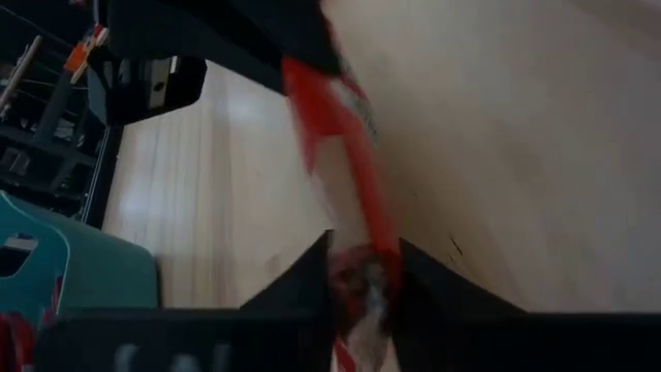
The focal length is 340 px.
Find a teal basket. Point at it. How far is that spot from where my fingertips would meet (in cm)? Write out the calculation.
Where the fingertips would meet: at (363, 247), depth ≈ 11.0 cm
Teal basket: at (104, 267), depth ≈ 25.7 cm
Ahead = object depth - fingertip depth = 25.7 - 11.0 = 14.7 cm
Right of the fingertips ≈ -18.7 cm
Down from the fingertips ≈ 4.2 cm
Total distance = sqrt(ahead^2 + right^2 + down^2) = sqrt(14.7^2 + (-18.7)^2 + 4.2^2) = 24.2 cm
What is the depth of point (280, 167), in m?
0.242
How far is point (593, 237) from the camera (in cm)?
11.4
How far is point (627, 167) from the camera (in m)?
0.115
